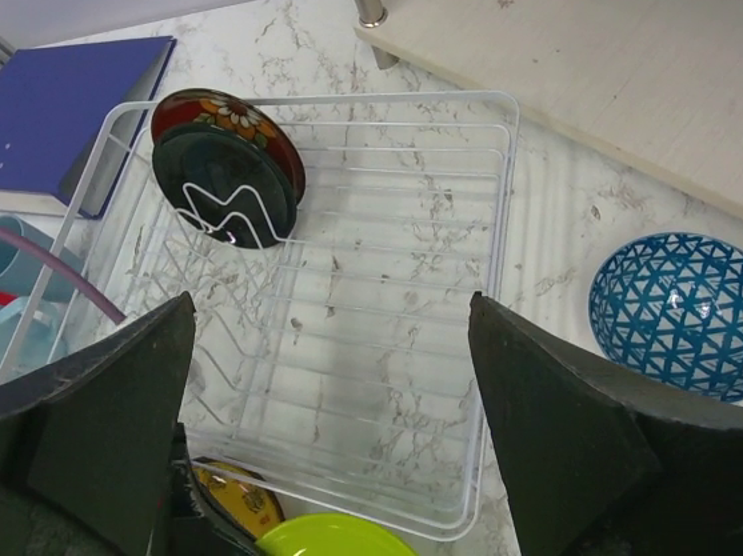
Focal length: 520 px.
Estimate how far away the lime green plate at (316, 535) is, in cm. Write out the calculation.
Real size ≈ 8.1 cm
Edges: (264, 534), (392, 534)
Apparent size = 392 - 264 = 128 px
Depth = focal length × real size / apparent size = 520 × 8.1 / 128 = 32.9 cm
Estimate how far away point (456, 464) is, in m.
0.404
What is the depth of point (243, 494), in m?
0.442
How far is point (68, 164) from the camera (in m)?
0.589
